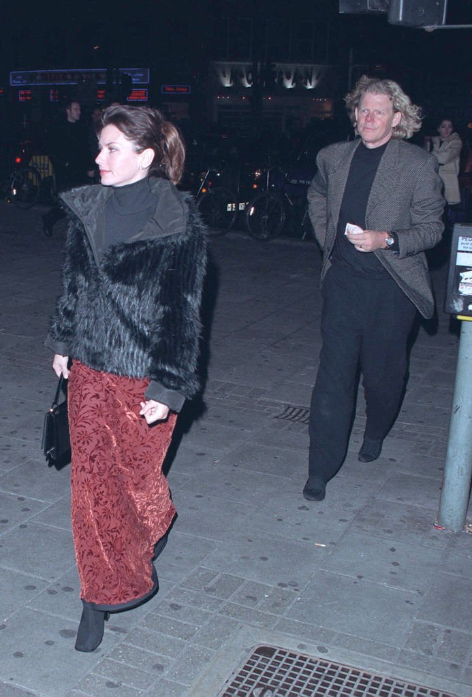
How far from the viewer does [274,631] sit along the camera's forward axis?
3410 mm

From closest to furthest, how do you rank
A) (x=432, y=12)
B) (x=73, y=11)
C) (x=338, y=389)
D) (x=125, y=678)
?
(x=125, y=678), (x=338, y=389), (x=432, y=12), (x=73, y=11)

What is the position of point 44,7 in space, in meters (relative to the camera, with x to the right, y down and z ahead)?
(-7.81, -13.91, 35.59)

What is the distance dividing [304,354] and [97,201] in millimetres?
4156

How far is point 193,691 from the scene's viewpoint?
9.93 ft

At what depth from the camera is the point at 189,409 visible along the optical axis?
583 centimetres

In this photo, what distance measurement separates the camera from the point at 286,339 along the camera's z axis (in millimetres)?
7691

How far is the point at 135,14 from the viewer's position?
33969 mm

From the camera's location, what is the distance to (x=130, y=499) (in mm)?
3357

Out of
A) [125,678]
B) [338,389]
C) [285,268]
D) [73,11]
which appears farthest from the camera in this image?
[73,11]

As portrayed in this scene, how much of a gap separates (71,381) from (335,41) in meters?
41.7

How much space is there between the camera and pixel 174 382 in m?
3.06

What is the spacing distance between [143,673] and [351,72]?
40.3 metres

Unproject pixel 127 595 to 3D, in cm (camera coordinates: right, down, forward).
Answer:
(-40, 92, 326)

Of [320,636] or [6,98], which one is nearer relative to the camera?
[320,636]

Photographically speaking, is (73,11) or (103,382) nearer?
(103,382)

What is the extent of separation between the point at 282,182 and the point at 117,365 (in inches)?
428

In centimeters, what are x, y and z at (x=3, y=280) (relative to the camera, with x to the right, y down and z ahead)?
(-260, -76, 974)

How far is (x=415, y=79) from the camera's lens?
36.9 m

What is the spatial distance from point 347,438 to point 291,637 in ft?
4.78

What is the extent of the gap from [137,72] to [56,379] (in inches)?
1240

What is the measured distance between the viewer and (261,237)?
41.1ft

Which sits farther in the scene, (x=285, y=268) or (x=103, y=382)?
(x=285, y=268)
